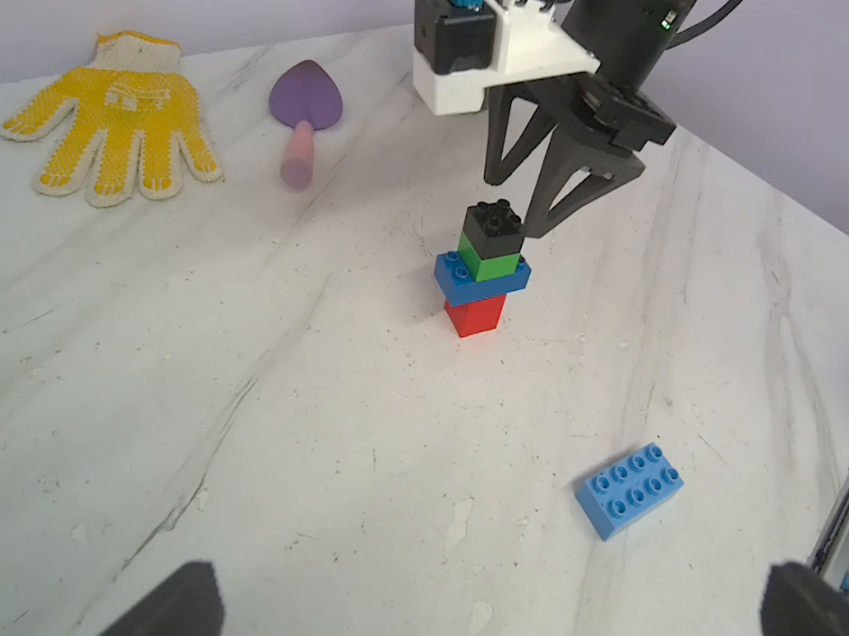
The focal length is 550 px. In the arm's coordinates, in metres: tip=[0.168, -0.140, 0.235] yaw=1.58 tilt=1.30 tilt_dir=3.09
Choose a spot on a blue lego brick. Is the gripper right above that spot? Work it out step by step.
Blue lego brick: pixel (624, 490)
Where the gripper would land: below the picture
Gap right in the picture ~ 0.127 m
Gap up in the picture ~ 0.138 m
Picture right, in the arm's axes = (cos(yaw), sin(yaw)) = (cos(1.58), sin(1.58)) = (-0.009, 1.000)
Picture up, in the arm's axes = (-sin(yaw), cos(yaw)) = (-1.000, -0.009)
Move = gap right * picture right + gap up * picture up = 0.127 * (-0.009, 1.000) + 0.138 * (-1.000, -0.009) = (-0.139, 0.126) m
Target = tip + move = (0.168, -0.140) + (-0.139, 0.126) = (0.029, -0.014) m
Length of the move = sqrt((-0.139)**2 + 0.126**2) = 0.188 m
Lined up (within 0.02 m)? 0.188 >= 0.02, so no
